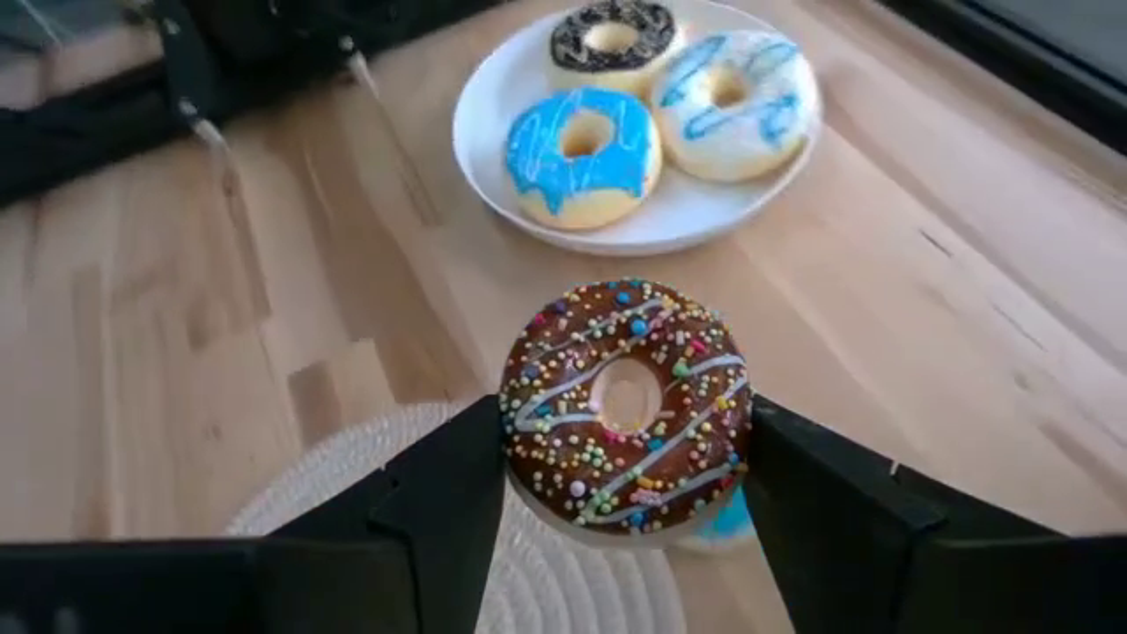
Of the brown donut at x=624, y=481 and the blue donut at x=546, y=173, the one farther from the camera is the blue donut.
The real-world width of the brown donut at x=624, y=481 is close to 4.2 centimetres.
To fit around the white-blue donut at x=733, y=95, the fingers should spread 7.9 centimetres.
The white-blue donut at x=733, y=95 is at a depth of 29.0 centimetres.
The white plate at x=694, y=210 is at a depth of 28.4 centimetres.
